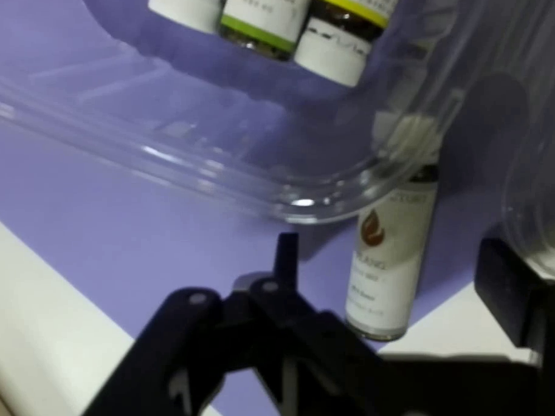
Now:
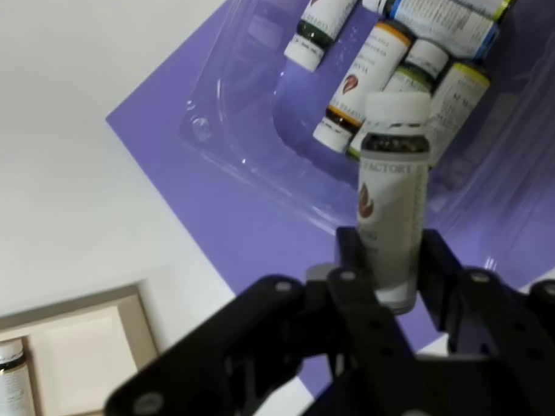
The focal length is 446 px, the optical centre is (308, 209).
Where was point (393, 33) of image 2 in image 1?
out of view
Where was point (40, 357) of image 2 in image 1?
out of view
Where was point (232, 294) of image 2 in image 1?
[81, 297]
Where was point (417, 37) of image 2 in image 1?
out of view
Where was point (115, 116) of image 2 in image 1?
out of view
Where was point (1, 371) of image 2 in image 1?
out of view
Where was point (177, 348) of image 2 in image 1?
on the gripper
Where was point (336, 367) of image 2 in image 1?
on the gripper
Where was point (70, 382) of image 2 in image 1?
out of view
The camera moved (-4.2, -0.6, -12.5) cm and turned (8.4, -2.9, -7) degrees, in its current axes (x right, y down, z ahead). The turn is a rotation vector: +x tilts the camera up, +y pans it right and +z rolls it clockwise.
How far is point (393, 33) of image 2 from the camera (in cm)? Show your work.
Same point in image 1: out of view, so can't triangulate
Estimated depth: about 25.5 cm
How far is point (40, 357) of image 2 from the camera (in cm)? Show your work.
Same point in image 1: out of view, so can't triangulate
Estimated depth: about 36.3 cm
